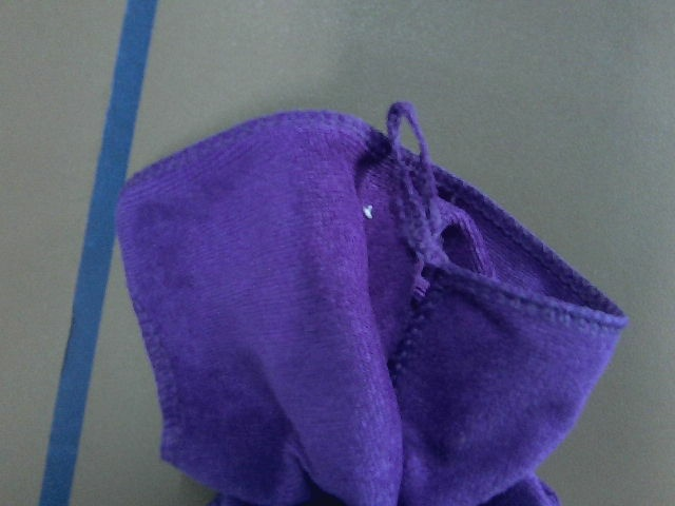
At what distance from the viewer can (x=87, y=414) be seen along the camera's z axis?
0.558 ft

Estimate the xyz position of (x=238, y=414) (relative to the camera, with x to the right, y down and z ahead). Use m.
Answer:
(-0.031, 0.051, 0.152)

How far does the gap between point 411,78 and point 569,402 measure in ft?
0.371

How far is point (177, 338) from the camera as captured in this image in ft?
0.517

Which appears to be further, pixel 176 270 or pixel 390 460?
pixel 176 270

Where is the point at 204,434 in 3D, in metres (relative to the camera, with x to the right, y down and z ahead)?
(-0.042, 0.058, 0.154)

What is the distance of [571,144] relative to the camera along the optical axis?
168 millimetres

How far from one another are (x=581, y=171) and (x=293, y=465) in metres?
0.136

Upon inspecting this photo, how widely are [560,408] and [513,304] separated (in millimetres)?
32

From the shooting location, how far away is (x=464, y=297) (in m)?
0.146

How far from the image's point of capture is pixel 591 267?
0.555ft

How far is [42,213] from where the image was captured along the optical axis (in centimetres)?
16.8

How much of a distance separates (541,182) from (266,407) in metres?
0.118

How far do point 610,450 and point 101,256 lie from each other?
0.190 meters

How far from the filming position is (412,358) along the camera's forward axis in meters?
0.152

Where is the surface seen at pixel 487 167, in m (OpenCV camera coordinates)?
(0.051, -0.029, 0.168)

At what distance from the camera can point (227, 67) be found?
0.167 meters

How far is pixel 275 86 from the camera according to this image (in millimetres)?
167

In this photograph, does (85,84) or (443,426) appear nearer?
(443,426)

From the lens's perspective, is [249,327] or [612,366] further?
[612,366]

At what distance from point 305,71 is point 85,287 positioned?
0.349 ft
